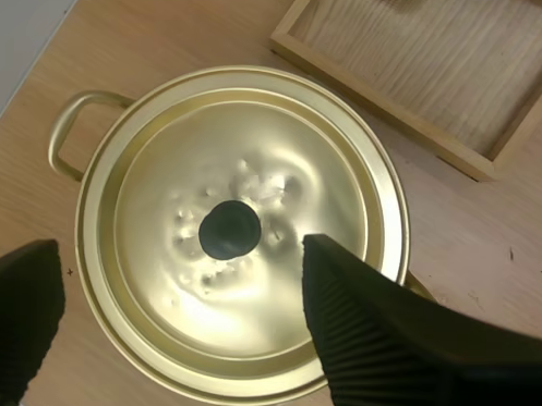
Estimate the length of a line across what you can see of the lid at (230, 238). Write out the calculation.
Real span ≈ 17.1 cm
Edges: (132, 364), (340, 99)
Apparent span = √((340 - 132)² + (364 - 99)²) = 337 px
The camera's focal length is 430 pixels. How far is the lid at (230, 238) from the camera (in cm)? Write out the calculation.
Depth = focal length · real span / apparent span = 430 · 17.1 / 337 = 21.8 cm
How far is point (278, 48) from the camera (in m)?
0.279
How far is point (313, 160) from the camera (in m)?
0.216
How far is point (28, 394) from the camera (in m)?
0.303
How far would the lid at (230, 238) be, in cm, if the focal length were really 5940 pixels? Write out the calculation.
Depth = focal length · real span / apparent span = 5940 · 17.1 / 337 = 301.4 cm
